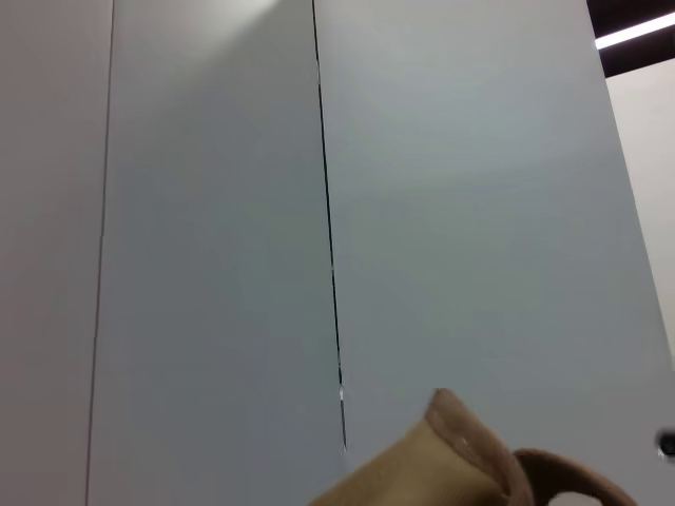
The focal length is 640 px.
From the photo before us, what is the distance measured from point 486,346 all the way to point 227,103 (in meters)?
0.456

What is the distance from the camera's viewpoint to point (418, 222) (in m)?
0.924

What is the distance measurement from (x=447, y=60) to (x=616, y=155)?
0.279 metres

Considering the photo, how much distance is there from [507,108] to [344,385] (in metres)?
0.453

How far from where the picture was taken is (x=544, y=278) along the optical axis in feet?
2.713

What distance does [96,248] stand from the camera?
0.582 meters

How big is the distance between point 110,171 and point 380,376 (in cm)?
47.8

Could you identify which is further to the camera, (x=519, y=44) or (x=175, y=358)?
(x=519, y=44)

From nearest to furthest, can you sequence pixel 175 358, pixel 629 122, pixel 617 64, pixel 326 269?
pixel 175 358 → pixel 326 269 → pixel 629 122 → pixel 617 64

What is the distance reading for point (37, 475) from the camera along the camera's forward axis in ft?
1.627

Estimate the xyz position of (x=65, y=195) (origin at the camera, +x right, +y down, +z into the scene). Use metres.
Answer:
(-0.230, -0.053, 0.564)

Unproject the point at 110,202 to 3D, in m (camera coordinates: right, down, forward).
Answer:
(-0.206, -0.050, 0.606)

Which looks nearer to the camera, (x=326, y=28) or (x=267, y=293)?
(x=267, y=293)

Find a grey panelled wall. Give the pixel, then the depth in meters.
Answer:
(317, 211), 0.963 meters

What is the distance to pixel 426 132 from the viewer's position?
37.08 inches

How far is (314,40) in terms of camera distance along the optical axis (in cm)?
105.4

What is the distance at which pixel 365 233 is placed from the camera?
96.1 centimetres

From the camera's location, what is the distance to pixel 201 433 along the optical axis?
26.02 inches
